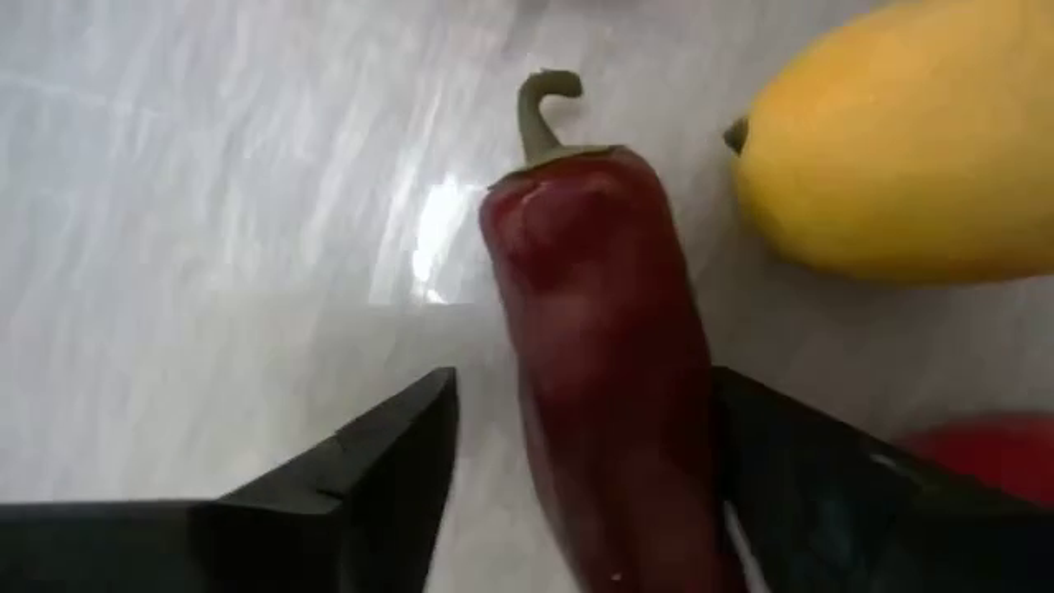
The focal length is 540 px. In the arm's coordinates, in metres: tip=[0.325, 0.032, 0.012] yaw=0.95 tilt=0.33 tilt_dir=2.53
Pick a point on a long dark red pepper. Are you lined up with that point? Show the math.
Long dark red pepper: pixel (610, 379)
Spot straight below the gripper: (581, 394)
Error right in the image ~ 0.003 m
Error up in the image ~ 0.006 m
Image right, in the arm's axes = (cos(yaw), sin(yaw)) = (cos(0.95), sin(0.95)) = (0.582, 0.813)
Image up, in the arm's axes = (-sin(yaw), cos(yaw)) = (-0.813, 0.582)
Move = error right * image right + error up * image up = 0.003 * (0.582, 0.813) + 0.006 * (-0.813, 0.582) = (-0.003, 0.006) m
New position = tip + move = (0.325, 0.032) + (-0.003, 0.006) = (0.322, 0.038) m
Length of the move = sqrt((-0.003)**2 + 0.006**2) = 0.007 m
Lined up (within 0.02 m)? 0.007 < 0.02, so yes
